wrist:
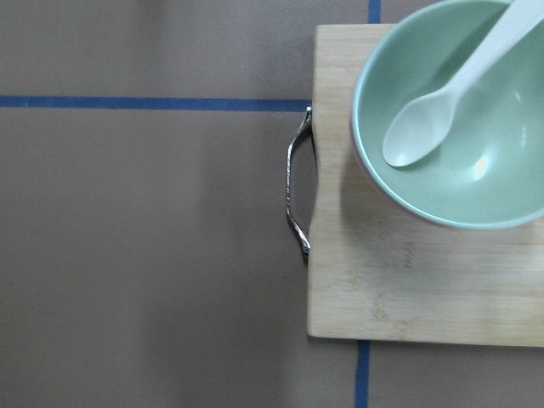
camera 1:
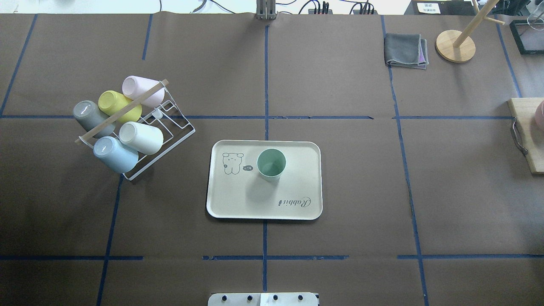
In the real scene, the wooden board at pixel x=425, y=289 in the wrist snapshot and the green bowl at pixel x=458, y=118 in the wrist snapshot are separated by 126 millimeters, point to point.
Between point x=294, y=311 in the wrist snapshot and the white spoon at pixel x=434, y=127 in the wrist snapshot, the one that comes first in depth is the white spoon at pixel x=434, y=127 in the wrist snapshot.
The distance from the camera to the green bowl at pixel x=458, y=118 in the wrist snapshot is 277 millimeters.
